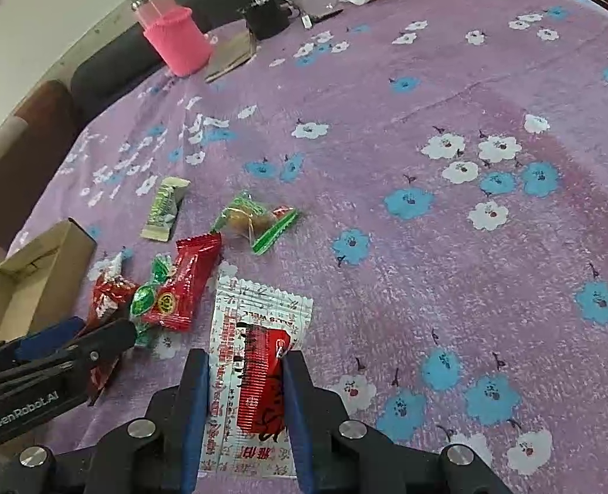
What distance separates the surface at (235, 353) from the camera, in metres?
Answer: Maybe 0.118 metres.
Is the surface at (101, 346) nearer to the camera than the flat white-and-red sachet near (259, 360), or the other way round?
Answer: The flat white-and-red sachet near (259, 360), it seems.
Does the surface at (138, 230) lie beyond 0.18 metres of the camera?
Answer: Yes
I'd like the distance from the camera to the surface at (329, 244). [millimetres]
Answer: About 197 millimetres from the camera.
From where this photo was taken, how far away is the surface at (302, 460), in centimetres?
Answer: 7.4 centimetres.
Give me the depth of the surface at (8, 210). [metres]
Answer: Close to 1.111 metres.
